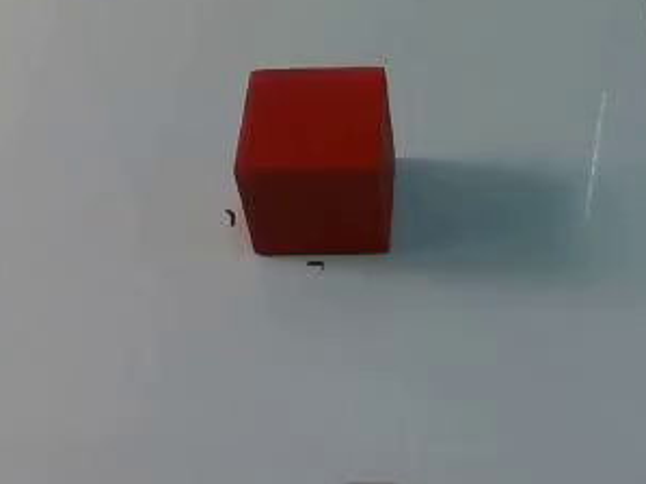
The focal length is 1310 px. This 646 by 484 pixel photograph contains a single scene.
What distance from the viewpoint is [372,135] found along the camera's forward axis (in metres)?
0.452

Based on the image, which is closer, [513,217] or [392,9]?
[513,217]

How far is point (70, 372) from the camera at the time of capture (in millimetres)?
471

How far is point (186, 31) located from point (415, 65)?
10.5cm

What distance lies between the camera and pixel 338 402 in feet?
1.470

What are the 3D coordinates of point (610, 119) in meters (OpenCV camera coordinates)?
(0.114, -0.049, 0.516)

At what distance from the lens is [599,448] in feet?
1.388

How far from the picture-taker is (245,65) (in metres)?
0.564

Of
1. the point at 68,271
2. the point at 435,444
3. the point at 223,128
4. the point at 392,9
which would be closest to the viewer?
the point at 435,444

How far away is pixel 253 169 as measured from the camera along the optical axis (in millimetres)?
451

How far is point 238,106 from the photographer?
547 millimetres

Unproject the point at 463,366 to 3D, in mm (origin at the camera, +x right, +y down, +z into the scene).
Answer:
(48, 43, 451)

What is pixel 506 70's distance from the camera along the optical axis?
0.542 meters

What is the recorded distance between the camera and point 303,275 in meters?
0.485

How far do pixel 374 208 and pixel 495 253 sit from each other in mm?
51

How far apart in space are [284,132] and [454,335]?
0.092m

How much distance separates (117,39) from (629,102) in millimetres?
223

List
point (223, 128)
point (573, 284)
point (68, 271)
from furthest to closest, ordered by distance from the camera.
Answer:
point (223, 128), point (68, 271), point (573, 284)

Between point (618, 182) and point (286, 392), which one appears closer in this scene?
point (286, 392)

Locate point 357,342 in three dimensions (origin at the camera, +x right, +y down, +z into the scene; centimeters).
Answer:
(1.2, 3.5, 46.2)

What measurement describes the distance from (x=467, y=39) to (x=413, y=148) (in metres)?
0.066

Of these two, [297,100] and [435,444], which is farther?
[297,100]
